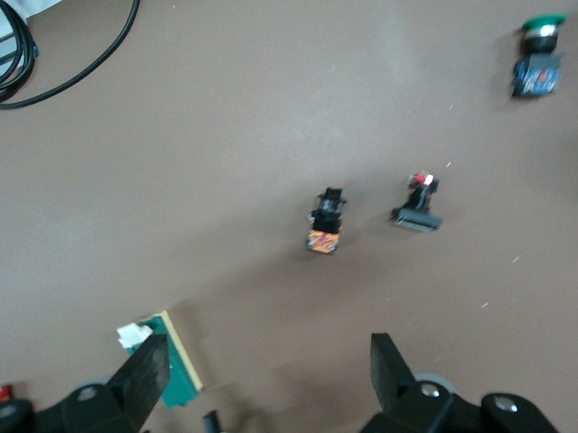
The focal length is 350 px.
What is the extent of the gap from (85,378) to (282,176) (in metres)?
0.40

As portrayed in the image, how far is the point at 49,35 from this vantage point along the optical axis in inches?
16.78

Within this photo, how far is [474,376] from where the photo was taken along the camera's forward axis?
1.486 feet

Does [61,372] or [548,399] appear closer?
[548,399]

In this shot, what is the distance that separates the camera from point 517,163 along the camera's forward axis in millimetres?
411

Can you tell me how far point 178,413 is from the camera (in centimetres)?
48.9

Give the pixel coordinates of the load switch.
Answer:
(172,364)

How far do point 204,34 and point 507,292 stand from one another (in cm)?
48.8

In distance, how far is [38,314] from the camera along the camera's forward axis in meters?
0.48

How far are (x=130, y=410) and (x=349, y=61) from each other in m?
0.40

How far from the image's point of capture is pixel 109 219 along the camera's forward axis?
454 millimetres

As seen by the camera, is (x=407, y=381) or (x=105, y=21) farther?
(x=105, y=21)

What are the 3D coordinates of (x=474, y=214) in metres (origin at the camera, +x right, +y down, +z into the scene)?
(0.223, -0.005, 0.423)

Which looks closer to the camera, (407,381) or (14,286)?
(407,381)

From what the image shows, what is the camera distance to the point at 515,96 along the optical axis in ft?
1.31

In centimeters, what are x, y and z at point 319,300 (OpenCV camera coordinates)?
(3.6, 10.7, 45.2)

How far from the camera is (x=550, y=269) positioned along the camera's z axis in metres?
0.43

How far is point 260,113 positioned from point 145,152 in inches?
6.04
